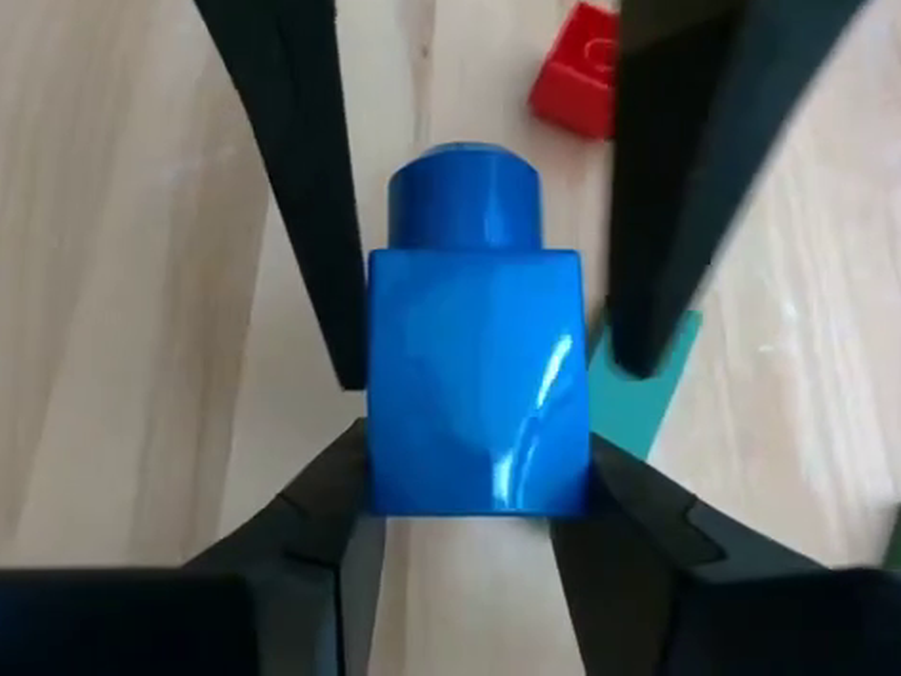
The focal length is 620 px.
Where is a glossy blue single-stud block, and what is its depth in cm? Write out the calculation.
Position in the image: (475, 326)
Endpoints: (479, 145), (479, 513)
Span in pixels = 513 − 145 = 368 px
Real span ≈ 5.3 cm
Distance = focal length × real span ÷ span in pixels = 620 × 5.3 ÷ 368 = 8.9 cm
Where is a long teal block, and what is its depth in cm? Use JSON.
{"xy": [627, 400], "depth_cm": 16.1}
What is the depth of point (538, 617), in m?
0.153
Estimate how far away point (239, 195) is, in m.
0.186
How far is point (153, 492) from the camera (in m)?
0.153
